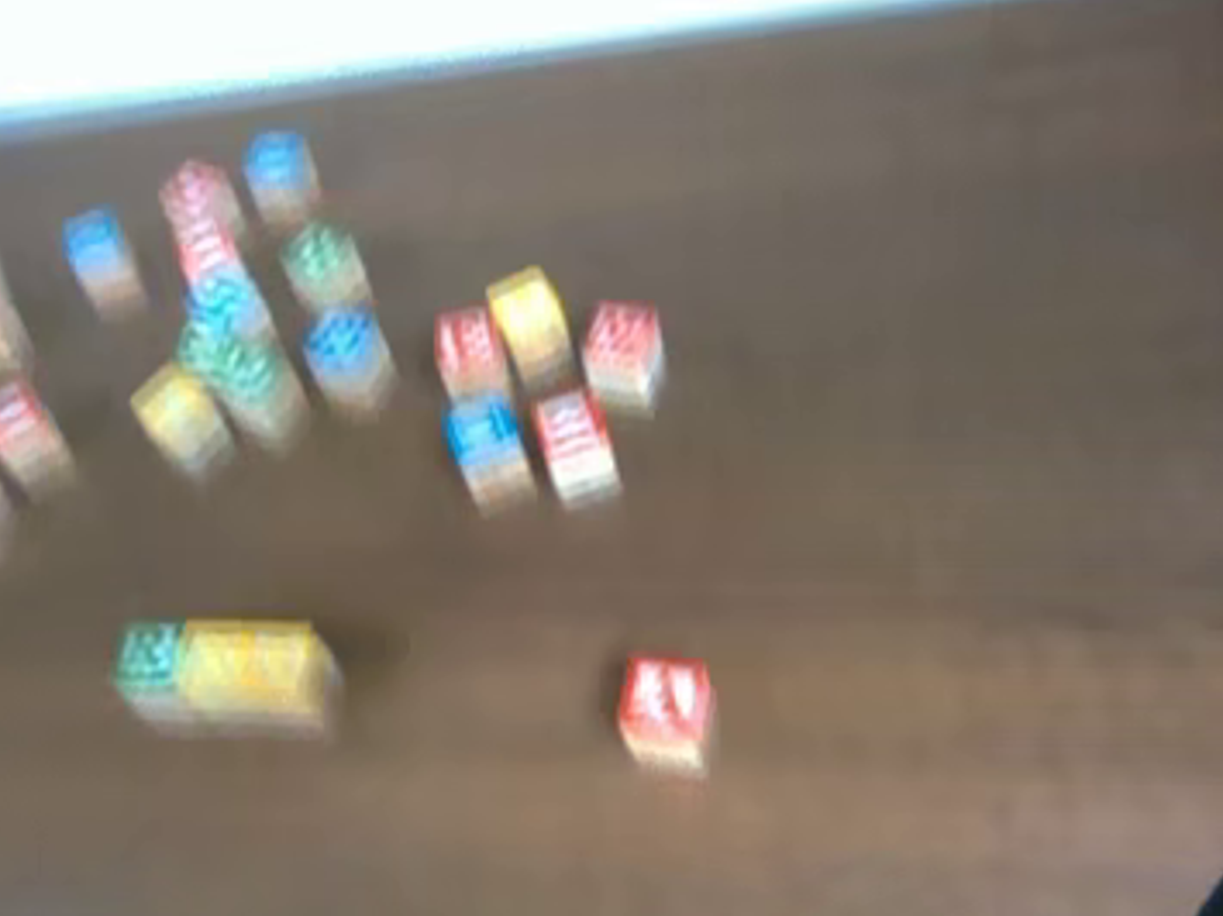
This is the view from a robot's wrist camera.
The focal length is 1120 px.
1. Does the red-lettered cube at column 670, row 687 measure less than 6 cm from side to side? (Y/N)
Y
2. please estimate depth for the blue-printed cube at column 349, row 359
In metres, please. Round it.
Maybe 0.57 m.
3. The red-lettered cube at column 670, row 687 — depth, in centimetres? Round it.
Approximately 44 cm.
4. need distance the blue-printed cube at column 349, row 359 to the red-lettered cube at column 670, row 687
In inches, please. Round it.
approx 10 in
